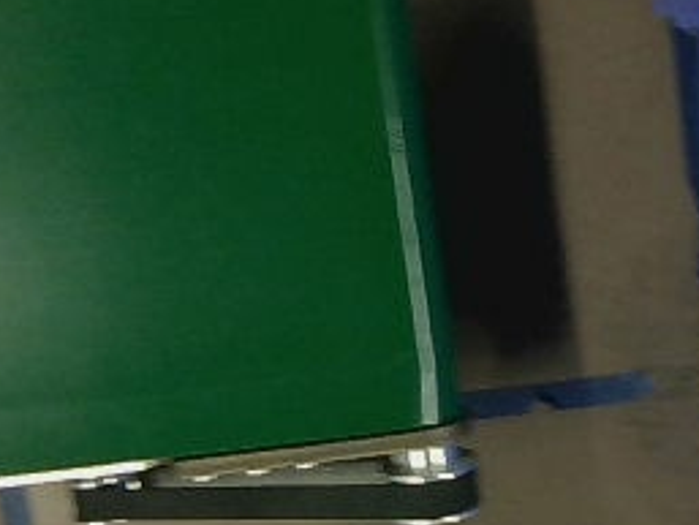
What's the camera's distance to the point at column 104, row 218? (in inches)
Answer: The point at column 104, row 218 appears at a camera distance of 13 in.
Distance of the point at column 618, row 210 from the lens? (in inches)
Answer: From the viewpoint of this photo, the point at column 618, row 210 is 16 in away.
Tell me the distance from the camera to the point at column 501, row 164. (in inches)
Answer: The distance from the camera to the point at column 501, row 164 comes out to 16 in.
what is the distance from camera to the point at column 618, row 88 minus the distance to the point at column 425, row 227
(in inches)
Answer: The point at column 618, row 88 sits deeper in the scene than the point at column 425, row 227, by 2 in.
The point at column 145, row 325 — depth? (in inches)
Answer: In camera coordinates, the point at column 145, row 325 has a depth of 14 in.
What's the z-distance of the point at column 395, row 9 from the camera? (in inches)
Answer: The camera sees the point at column 395, row 9 at a depth of 13 in.
